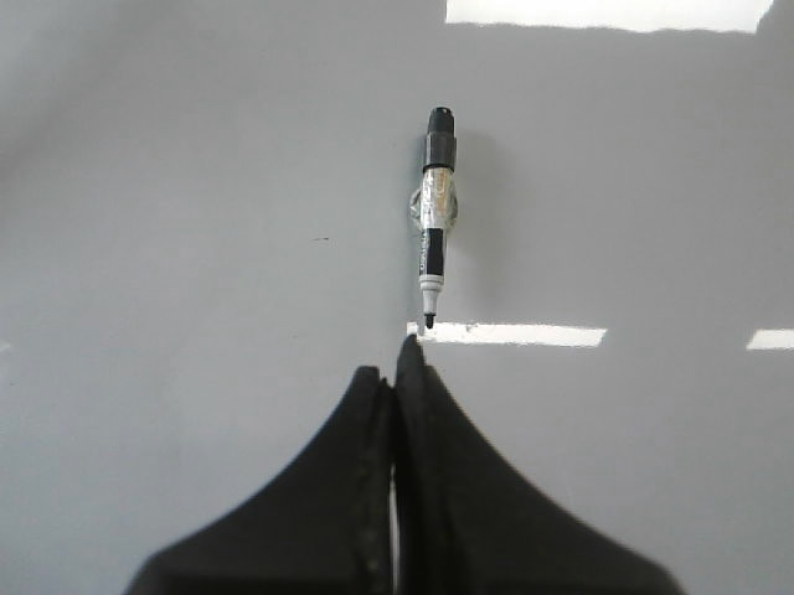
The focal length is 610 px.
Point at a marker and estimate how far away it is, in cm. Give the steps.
Pixel: (434, 211)
Opposite edges: (433, 109), (433, 326)
Apparent size = 326 − 109 = 217 px
Physical size ≈ 13.2 cm
Distance from the camera = focal length × physical size ÷ apparent size = 610 × 13.2 ÷ 217 = 37.1 cm
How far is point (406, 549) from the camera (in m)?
0.097
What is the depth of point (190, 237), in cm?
37.4
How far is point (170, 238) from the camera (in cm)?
37.4
